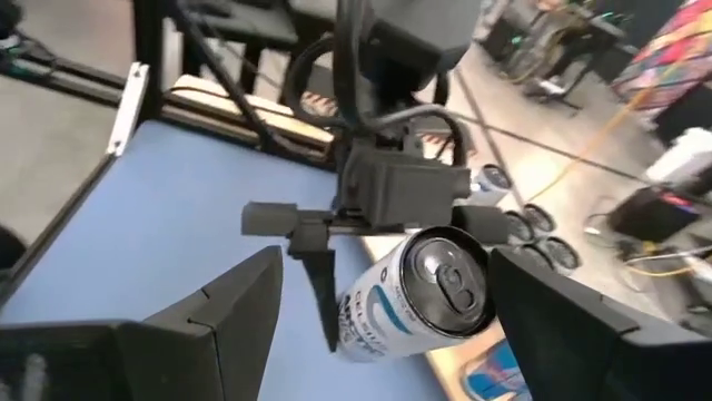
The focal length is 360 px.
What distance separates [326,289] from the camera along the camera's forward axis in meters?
0.230

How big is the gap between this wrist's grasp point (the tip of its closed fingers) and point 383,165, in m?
0.088

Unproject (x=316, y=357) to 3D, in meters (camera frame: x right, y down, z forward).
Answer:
(-0.059, 0.200, 0.467)

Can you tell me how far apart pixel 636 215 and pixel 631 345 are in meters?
3.431

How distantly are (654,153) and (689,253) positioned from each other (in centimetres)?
236.3

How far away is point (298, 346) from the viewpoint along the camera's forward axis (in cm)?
46.7

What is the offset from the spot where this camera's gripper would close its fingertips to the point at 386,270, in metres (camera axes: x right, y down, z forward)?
(0.001, 0.014, 0.064)

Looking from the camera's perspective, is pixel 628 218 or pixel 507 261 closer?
pixel 507 261

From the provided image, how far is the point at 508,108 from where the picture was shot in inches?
147.72

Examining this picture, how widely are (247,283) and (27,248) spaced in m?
0.514

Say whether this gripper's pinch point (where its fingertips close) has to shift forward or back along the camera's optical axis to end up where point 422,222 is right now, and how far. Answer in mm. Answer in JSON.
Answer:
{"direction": "forward", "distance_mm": 85}

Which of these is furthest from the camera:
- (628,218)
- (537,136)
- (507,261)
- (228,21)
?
(537,136)

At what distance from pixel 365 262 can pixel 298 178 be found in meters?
0.206

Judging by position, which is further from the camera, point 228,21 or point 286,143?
point 228,21

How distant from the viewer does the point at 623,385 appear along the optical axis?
0.060 meters

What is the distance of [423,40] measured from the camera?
0.186 meters

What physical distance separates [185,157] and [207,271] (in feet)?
0.747

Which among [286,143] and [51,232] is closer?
[51,232]

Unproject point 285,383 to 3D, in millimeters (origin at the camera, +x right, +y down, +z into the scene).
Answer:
(-92, 217, 431)

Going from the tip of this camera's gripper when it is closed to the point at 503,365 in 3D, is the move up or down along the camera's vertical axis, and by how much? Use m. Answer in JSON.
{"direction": "down", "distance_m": 0.173}

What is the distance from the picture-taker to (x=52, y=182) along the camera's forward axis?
1349mm

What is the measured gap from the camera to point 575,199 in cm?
301.8

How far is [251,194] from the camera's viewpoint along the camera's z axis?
0.612 m

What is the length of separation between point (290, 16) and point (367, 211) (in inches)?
35.87

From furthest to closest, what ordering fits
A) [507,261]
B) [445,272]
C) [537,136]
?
[537,136], [445,272], [507,261]

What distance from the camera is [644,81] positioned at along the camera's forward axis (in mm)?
4498

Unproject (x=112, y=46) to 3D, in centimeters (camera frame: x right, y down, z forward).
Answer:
(-141.2, -88.6, 201.6)
